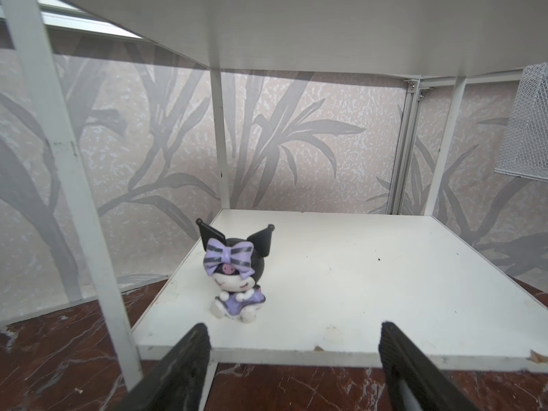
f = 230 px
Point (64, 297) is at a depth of 435 millimeters.
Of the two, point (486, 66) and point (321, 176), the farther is point (321, 176).
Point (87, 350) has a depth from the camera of 333 millimeters.
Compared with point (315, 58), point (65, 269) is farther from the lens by 231 millimeters.
